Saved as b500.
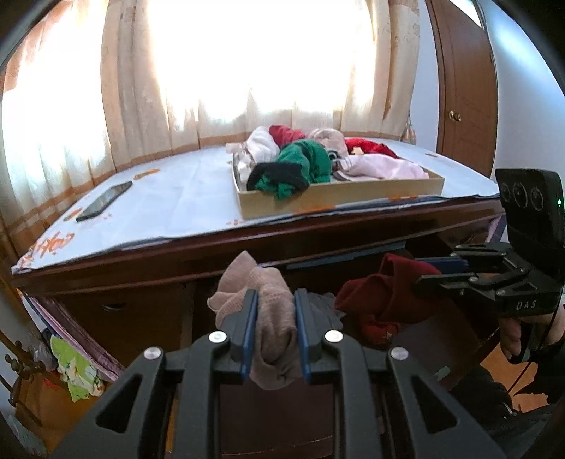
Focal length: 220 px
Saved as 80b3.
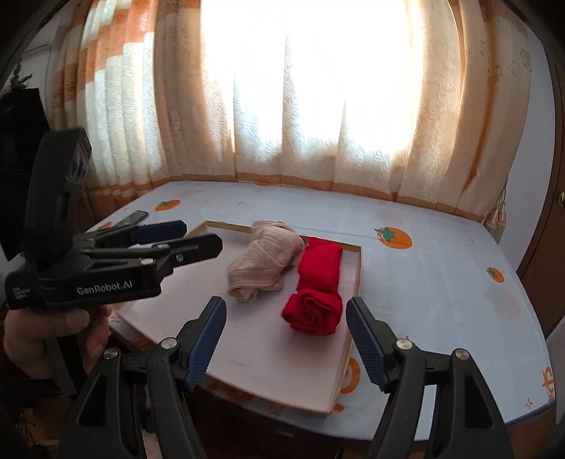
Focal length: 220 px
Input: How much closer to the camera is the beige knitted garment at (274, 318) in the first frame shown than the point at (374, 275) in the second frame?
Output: 19.7 cm
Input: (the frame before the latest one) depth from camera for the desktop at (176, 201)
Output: 26.8 cm
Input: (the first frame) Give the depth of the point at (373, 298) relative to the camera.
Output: 14.8 cm
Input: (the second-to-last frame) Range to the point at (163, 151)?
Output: 59.5 cm
